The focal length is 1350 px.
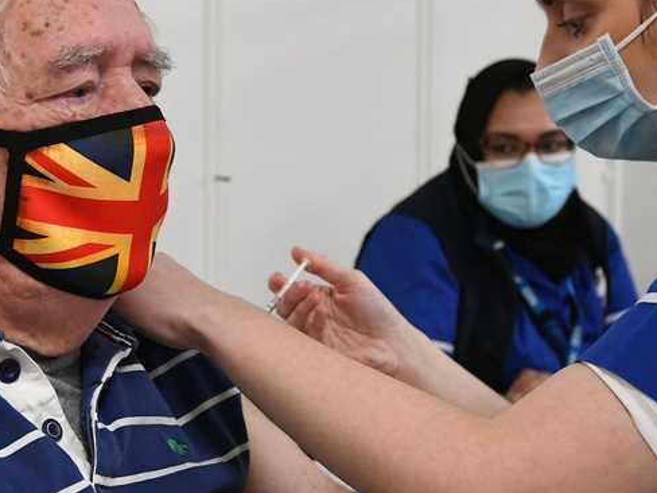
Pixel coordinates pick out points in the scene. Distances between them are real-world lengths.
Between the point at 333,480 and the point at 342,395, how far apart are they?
46cm

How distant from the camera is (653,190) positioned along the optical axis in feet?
18.2

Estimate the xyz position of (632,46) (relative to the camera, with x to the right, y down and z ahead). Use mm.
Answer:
(316, -210, 1462)

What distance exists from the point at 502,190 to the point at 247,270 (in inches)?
38.0

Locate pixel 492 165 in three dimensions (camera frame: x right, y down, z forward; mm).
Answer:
(356, -180, 3036)

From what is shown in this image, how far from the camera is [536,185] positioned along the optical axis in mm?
3008

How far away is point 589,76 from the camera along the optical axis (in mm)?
1506

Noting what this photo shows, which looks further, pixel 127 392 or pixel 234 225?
pixel 234 225

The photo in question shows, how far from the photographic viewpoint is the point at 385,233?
10.1 ft

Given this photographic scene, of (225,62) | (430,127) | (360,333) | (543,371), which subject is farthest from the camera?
(430,127)

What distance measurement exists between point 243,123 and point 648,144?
2257mm

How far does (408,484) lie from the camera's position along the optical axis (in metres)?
1.21

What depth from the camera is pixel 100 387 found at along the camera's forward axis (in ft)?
4.28

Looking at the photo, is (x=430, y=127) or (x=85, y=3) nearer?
(x=85, y=3)

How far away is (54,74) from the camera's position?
126 cm

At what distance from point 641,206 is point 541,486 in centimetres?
456

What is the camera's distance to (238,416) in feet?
4.82

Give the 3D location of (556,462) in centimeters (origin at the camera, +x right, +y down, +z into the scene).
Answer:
(19, 18, 118)

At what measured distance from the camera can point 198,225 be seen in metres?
3.54

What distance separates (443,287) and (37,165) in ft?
6.06

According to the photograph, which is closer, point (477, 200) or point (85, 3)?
point (85, 3)

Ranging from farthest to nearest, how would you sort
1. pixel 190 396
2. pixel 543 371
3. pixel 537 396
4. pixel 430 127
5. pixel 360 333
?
pixel 430 127 → pixel 543 371 → pixel 360 333 → pixel 190 396 → pixel 537 396

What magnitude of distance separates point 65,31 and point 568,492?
2.03ft
